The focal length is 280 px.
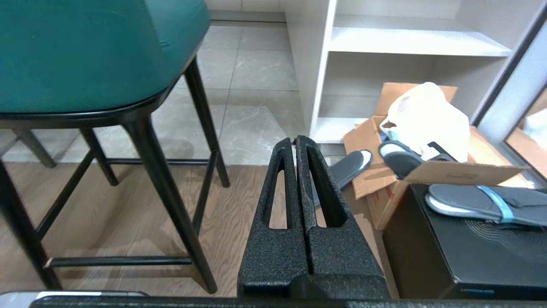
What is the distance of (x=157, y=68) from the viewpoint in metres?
0.362

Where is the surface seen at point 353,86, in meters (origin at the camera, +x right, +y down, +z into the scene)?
(0.351, -0.305, 1.226)

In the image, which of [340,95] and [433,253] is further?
[340,95]

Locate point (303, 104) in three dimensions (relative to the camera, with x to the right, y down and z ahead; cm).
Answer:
(12.0, -20.8, 113.8)

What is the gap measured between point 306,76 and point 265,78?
1.888 feet

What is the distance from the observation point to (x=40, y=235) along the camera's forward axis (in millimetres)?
613

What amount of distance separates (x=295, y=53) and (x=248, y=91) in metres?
0.328

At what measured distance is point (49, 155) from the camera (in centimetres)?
100.0

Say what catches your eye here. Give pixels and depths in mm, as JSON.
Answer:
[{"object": "white shelving", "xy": [410, 43], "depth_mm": 814}, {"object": "teal bar stool", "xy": [86, 51], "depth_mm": 290}, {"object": "black box", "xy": [470, 248], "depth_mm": 548}]

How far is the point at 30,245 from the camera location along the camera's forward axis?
0.583m

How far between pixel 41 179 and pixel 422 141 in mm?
1289

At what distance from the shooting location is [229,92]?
1.479m

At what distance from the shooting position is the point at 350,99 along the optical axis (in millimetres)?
1236

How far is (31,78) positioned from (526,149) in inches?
43.66

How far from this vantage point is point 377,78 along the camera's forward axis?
122.1 centimetres

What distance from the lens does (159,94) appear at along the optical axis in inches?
15.33

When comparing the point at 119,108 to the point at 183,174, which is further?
the point at 183,174
